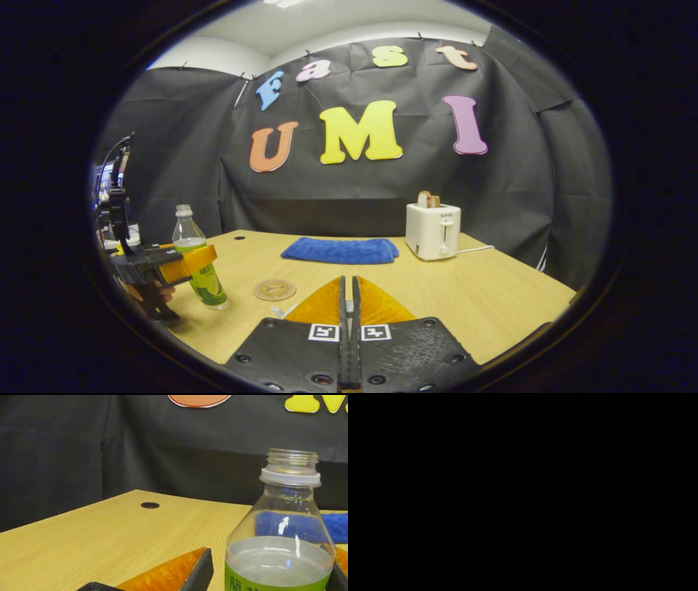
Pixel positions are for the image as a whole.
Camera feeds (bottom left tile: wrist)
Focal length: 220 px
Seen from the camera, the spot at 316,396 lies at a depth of forty-three centimetres.
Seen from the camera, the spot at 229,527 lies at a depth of forty-three centimetres.
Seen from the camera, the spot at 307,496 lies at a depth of nine centimetres.
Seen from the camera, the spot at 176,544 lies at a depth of thirty-six centimetres.
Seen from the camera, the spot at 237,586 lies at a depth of ten centimetres.
